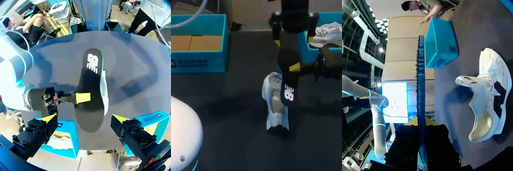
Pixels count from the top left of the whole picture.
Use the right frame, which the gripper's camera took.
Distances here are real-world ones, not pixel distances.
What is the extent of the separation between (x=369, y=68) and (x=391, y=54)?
178.24 inches

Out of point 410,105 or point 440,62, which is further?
point 410,105

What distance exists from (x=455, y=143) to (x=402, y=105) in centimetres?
164.6

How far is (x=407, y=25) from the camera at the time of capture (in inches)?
77.07

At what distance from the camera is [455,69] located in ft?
1.58

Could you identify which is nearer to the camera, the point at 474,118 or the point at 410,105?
the point at 474,118

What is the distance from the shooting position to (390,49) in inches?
82.68

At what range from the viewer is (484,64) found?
0.18 m

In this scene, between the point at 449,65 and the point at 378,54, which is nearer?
the point at 449,65

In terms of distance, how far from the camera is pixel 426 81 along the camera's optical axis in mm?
2066

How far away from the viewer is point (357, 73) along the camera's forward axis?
3.74 meters

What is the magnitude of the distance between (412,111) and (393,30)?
8.661ft

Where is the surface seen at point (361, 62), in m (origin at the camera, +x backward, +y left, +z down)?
(-4.044, 4.610, -1.702)

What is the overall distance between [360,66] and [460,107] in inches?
241.13

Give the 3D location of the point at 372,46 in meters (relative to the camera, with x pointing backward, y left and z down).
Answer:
(-4.554, 4.259, -3.113)

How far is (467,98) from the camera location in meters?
0.38

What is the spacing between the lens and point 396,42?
6.956ft
